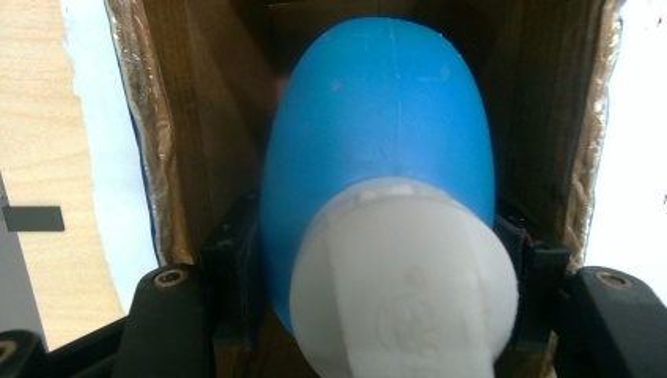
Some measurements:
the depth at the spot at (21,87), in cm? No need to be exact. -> 23 centimeters
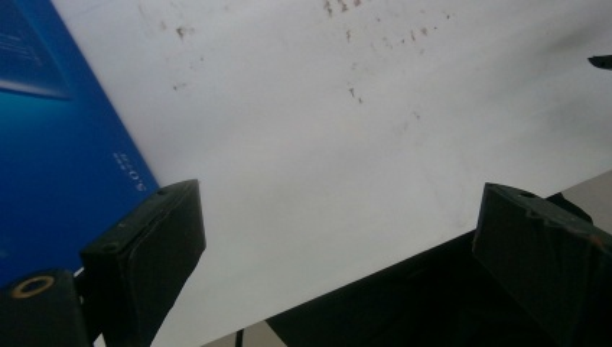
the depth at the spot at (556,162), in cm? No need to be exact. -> 29 centimeters
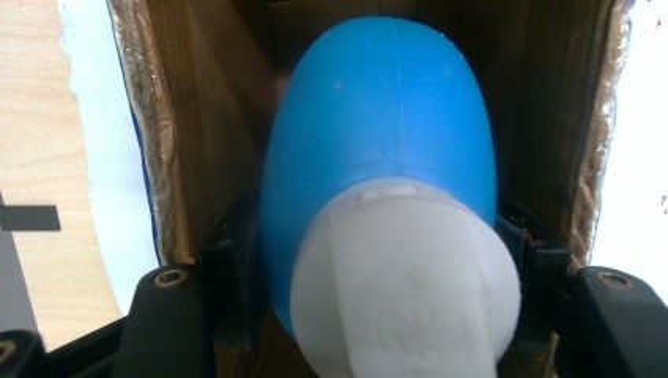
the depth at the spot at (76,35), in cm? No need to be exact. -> 21 centimeters
